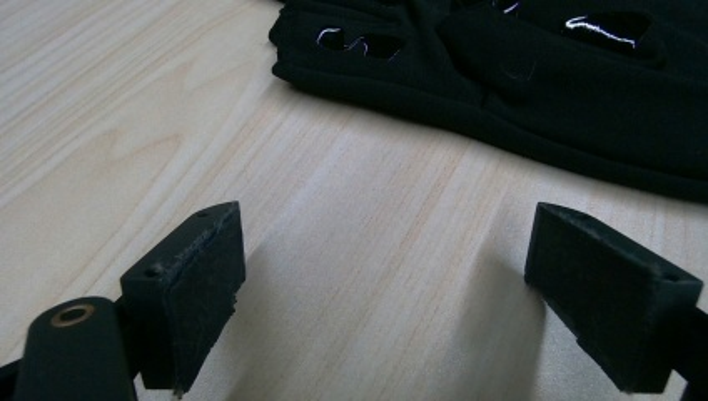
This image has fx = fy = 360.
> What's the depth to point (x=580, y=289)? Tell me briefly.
It's 76 mm away.
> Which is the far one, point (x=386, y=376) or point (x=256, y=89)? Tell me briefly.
Point (x=256, y=89) sits farther back.
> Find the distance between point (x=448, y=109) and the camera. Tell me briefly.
It's about 129 mm away.
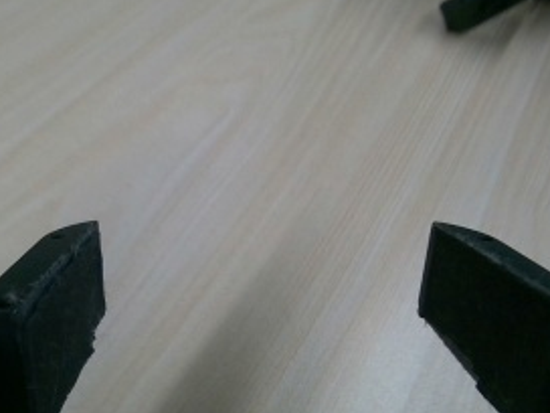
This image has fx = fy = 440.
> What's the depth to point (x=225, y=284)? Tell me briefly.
It's 168 mm away.
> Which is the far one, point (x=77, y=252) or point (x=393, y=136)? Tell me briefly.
Point (x=393, y=136) sits farther back.
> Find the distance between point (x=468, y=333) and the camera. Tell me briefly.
It's about 87 mm away.
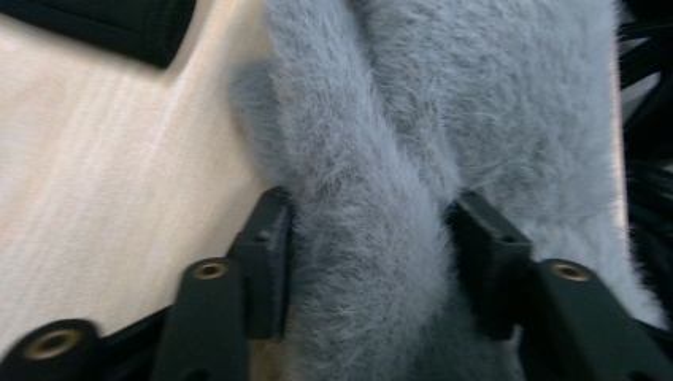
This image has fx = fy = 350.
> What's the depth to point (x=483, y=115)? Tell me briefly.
It's 106 mm away.
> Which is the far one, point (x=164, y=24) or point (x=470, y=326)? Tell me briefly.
Point (x=164, y=24) sits farther back.
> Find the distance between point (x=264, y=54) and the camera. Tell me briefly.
It's about 129 mm away.
